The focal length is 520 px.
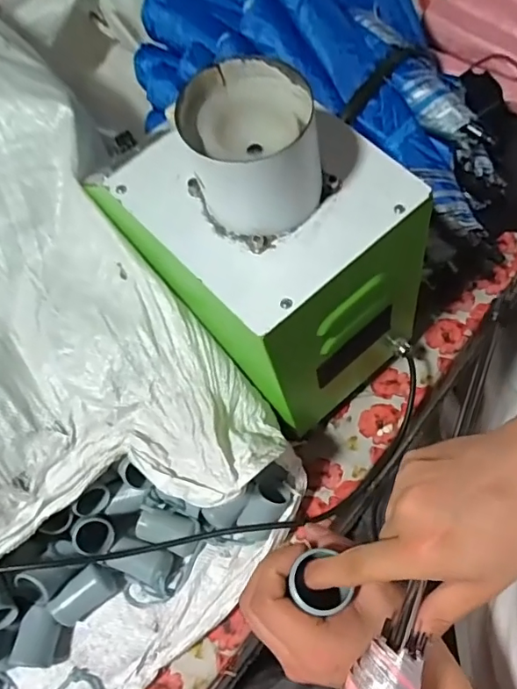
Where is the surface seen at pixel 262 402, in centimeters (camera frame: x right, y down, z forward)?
(0.9, 6.6, 52.1)

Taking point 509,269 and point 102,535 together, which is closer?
point 102,535

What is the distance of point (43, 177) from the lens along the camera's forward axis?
0.584m

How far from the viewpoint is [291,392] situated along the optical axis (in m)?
0.555

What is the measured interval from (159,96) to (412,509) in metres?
0.591

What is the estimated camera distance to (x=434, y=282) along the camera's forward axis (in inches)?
22.82

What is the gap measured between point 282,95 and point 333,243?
101mm

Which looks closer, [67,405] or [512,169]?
[67,405]

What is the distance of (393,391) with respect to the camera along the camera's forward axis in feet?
1.869

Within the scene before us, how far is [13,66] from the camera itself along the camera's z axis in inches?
23.83

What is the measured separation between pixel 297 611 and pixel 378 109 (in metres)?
0.485

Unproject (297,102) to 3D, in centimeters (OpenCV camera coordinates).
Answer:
(3.3, -15.5, 39.9)

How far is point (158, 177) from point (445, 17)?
1.810 feet

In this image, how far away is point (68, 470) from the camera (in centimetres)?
51.3

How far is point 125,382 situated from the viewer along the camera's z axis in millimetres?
507

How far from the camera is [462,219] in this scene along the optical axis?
1.825ft

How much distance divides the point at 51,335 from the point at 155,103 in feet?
1.043

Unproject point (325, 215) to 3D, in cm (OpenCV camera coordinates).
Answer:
(5.4, -8.5, 40.4)

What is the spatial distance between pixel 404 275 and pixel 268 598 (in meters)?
0.399

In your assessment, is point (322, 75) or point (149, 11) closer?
point (322, 75)

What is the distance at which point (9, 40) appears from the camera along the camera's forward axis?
0.634 metres
